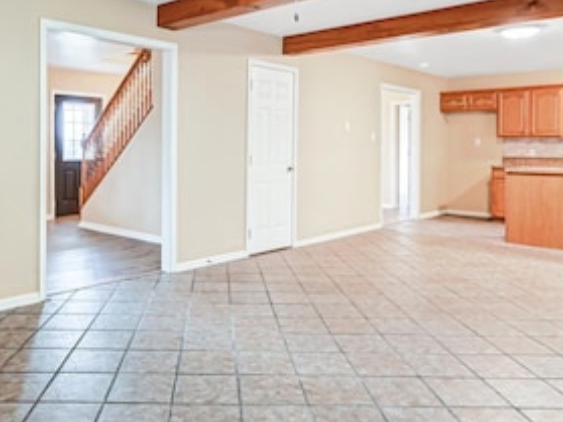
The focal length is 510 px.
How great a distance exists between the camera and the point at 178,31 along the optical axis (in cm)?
462

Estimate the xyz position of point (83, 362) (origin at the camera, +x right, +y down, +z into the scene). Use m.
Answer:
(-1.15, 0.85, 2.89)

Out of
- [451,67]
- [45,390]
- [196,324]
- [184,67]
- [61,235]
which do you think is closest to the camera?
[45,390]

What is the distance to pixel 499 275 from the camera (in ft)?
17.7

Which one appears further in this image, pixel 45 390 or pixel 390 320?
pixel 390 320

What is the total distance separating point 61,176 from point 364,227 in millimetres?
5082

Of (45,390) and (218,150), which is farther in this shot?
(218,150)

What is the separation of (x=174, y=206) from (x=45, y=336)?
189 cm

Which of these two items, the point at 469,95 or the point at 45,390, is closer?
the point at 45,390

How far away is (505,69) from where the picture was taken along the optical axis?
8646 mm

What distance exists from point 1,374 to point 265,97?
3.98 meters

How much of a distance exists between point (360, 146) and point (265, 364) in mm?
4842

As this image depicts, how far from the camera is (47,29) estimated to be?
363cm

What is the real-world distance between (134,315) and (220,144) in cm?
216

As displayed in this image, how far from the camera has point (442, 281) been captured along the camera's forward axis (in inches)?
199

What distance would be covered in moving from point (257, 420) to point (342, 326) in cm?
141

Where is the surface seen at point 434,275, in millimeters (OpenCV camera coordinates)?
(1404, 575, 5273)

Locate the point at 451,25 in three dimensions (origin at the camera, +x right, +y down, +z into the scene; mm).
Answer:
(1501, -1718, 4756)

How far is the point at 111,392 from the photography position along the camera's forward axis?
2582 millimetres

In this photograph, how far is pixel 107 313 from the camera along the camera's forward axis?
12.1 ft

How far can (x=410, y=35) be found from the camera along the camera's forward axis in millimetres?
5055

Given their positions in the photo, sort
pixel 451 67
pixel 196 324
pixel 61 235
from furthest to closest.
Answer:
pixel 451 67 > pixel 61 235 > pixel 196 324

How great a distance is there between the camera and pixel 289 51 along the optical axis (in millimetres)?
5859
